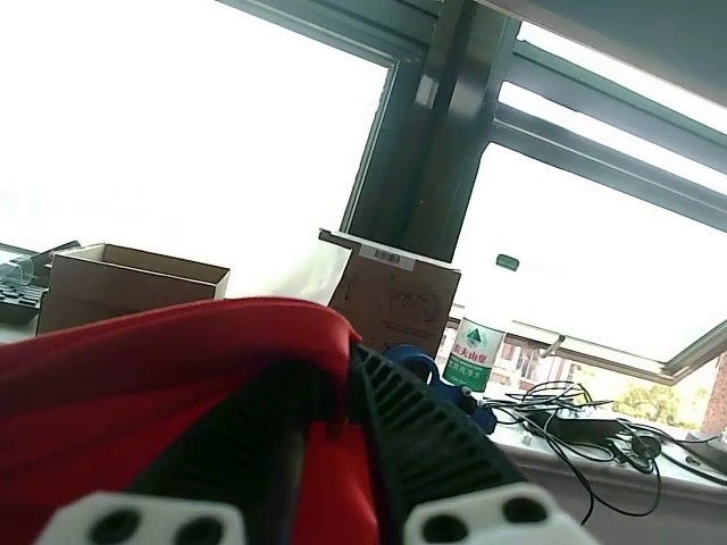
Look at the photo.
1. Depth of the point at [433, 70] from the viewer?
Its depth is about 76.6 centimetres.
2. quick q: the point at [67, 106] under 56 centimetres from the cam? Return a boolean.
False
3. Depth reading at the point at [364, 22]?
Maybe 79.3 centimetres.
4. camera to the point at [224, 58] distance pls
The point at [224, 58] sits about 80.9 centimetres away.
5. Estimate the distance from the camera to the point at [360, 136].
The camera is 85.4 centimetres from the point at [360, 136].
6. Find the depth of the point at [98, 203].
The depth is 83.0 centimetres.
